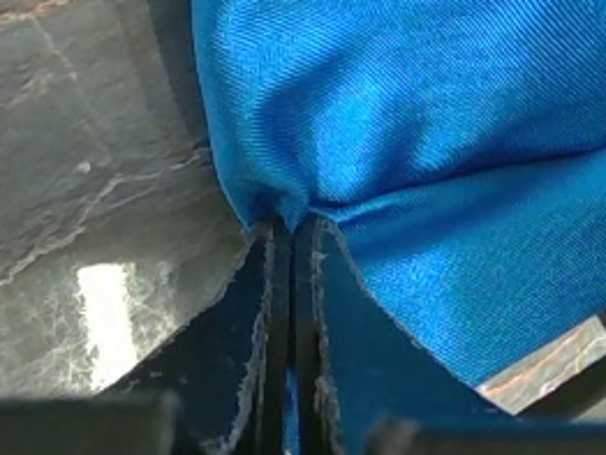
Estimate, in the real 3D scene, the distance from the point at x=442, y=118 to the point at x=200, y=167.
about 4.6 cm

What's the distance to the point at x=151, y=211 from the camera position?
about 13.6 cm

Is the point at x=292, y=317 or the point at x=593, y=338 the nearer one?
the point at x=292, y=317

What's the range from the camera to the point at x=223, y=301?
about 10.6 cm

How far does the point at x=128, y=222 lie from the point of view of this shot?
about 13.4 cm

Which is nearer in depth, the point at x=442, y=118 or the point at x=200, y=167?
the point at x=200, y=167

